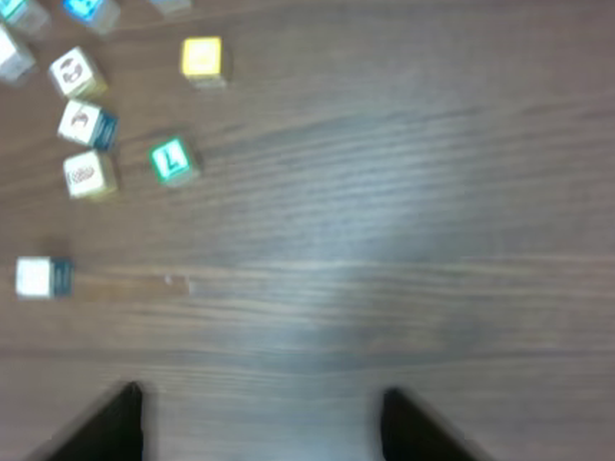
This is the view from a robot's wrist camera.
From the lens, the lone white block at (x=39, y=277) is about 15 inches away.
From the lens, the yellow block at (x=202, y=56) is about 15 inches away.
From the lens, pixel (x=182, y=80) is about 16 inches away.
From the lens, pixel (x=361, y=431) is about 15 inches away.
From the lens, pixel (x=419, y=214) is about 15 inches away.
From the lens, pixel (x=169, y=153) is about 15 inches away.
